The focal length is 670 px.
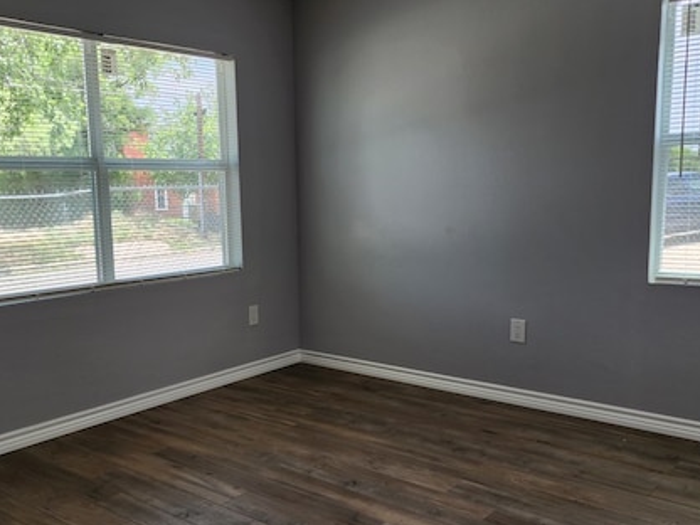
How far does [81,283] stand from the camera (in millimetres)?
3412

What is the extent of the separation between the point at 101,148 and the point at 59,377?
4.00 ft

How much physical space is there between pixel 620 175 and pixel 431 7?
1456 mm

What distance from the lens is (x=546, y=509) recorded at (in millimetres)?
2602

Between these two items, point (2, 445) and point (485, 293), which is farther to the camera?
point (485, 293)

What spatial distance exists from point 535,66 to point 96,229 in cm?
249

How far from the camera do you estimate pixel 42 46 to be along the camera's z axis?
316 centimetres

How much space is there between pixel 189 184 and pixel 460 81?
169 cm

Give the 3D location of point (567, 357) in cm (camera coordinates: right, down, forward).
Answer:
(117, 52, 369)

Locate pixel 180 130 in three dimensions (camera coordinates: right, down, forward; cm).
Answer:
(-101, -78, 391)

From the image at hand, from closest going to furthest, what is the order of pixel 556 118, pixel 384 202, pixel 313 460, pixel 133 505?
1. pixel 133 505
2. pixel 313 460
3. pixel 556 118
4. pixel 384 202

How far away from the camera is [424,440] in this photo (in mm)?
3303

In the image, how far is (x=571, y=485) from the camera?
9.25 ft

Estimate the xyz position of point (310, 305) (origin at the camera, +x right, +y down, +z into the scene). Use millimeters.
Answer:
(-289, 310, 4761)

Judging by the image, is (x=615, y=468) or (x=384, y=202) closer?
(x=615, y=468)

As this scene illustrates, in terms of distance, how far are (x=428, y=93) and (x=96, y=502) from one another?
9.41 feet

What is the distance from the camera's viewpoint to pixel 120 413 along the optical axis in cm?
359

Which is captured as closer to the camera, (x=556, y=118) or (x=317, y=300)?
(x=556, y=118)

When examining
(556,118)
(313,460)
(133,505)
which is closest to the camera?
(133,505)

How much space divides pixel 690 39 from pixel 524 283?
4.60 ft

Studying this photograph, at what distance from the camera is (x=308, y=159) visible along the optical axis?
183 inches

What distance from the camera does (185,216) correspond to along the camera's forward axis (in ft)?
13.1

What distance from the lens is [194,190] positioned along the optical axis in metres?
4.03
